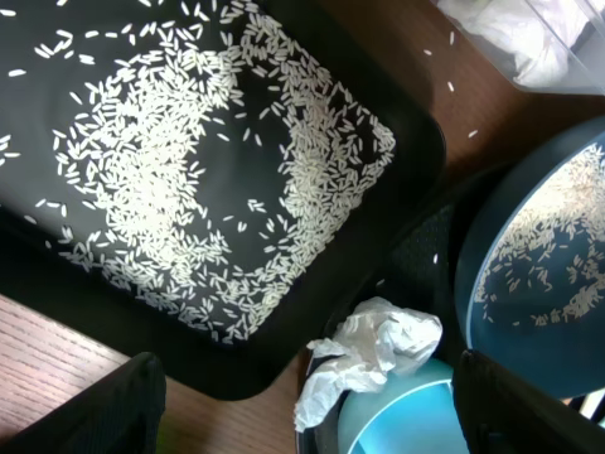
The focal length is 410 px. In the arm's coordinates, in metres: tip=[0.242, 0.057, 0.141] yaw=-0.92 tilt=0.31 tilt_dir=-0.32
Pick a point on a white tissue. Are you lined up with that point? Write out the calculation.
White tissue: pixel (385, 342)
Spot straight below the gripper: (243, 217)
Error right in the image: about 0.077 m
Error up in the image: about -0.071 m
Image right, in the arm's axes = (cos(yaw), sin(yaw)) = (cos(-0.92), sin(-0.92)) = (0.606, -0.796)
Image up, in the arm's axes = (-sin(yaw), cos(yaw)) = (0.796, 0.606)
Move = error right * image right + error up * image up = 0.077 * (0.606, -0.796) + (-0.071) * (0.796, 0.606) = (-0.010, -0.104) m
New position = tip + move = (0.242, 0.057) + (-0.010, -0.104) = (0.232, -0.047) m
Distance to move = sqrt((-0.010)^2 + (-0.104)^2) = 0.104 m
Lined up (within 0.02 m)? 0.104 >= 0.02, so no
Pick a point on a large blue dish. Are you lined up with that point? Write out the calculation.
Large blue dish: pixel (575, 357)
Spot straight below the gripper: (243, 217)
Error right in the image: about 0.235 m
Error up in the image: about -0.114 m
Image right, in the arm's axes = (cos(yaw), sin(yaw)) = (cos(-0.92), sin(-0.92)) = (0.606, -0.796)
Image up, in the arm's axes = (-sin(yaw), cos(yaw)) = (0.796, 0.606)
Move = error right * image right + error up * image up = 0.235 * (0.606, -0.796) + (-0.114) * (0.796, 0.606) = (0.052, -0.256) m
New position = tip + move = (0.242, 0.057) + (0.052, -0.256) = (0.294, -0.199) m
Distance to move = sqrt(0.052^2 + (-0.256)^2) = 0.261 m
Lined up (within 0.02 m)? 0.261 >= 0.02, so no
